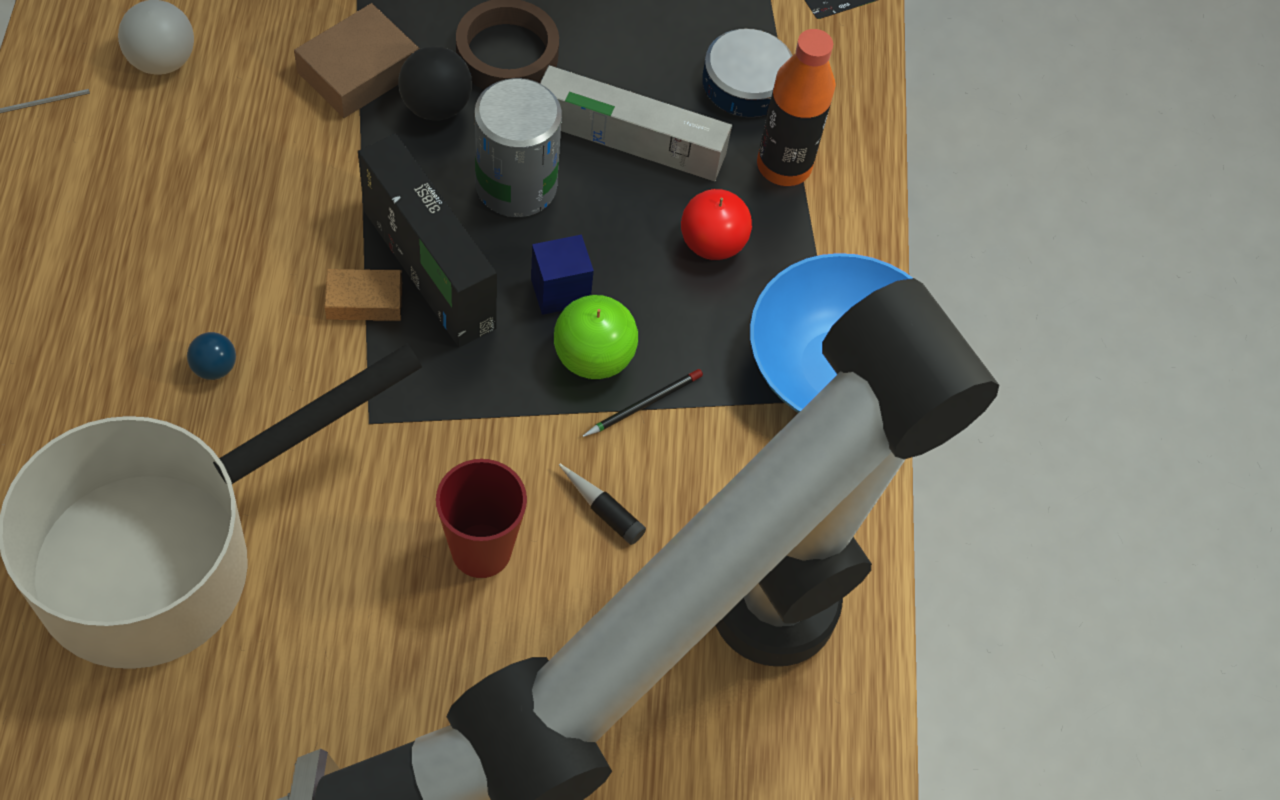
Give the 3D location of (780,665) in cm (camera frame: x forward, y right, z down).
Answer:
(133.0, 11.0, 20.8)

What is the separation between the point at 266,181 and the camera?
4.991 ft

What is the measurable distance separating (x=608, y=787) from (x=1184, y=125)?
1.555m

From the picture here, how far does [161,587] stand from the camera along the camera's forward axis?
4.339ft

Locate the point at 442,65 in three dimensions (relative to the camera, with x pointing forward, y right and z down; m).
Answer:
(1.517, -0.177, -0.299)

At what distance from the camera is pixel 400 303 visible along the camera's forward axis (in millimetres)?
1454

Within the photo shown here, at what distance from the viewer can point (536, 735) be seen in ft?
3.505

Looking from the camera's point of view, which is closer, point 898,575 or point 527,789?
point 527,789

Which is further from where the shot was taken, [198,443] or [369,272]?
[369,272]

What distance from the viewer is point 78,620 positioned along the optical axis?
120.9 centimetres

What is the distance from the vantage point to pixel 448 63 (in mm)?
1520

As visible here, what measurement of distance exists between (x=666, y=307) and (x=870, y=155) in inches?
10.38

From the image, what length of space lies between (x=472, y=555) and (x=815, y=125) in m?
0.497

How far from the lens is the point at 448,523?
126.9cm

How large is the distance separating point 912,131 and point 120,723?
58.39 inches

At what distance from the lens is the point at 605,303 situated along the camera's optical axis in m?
1.411

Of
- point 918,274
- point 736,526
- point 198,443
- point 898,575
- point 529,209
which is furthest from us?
point 918,274
